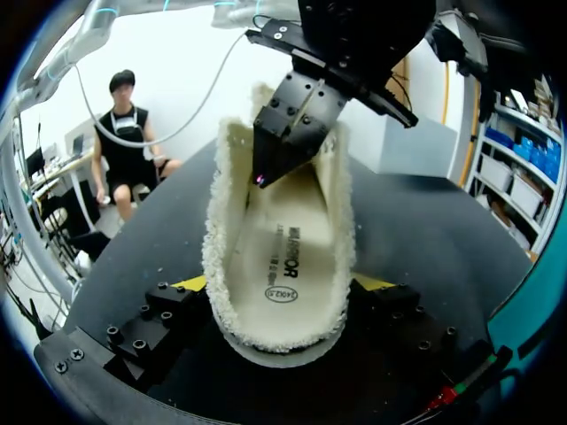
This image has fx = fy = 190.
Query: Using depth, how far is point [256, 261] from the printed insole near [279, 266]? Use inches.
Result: Looks like 0.6 inches.
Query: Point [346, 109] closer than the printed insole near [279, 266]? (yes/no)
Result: No.
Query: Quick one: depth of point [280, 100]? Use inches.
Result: I'd estimate 4.1 inches.
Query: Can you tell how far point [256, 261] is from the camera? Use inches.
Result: 4.3 inches from the camera.
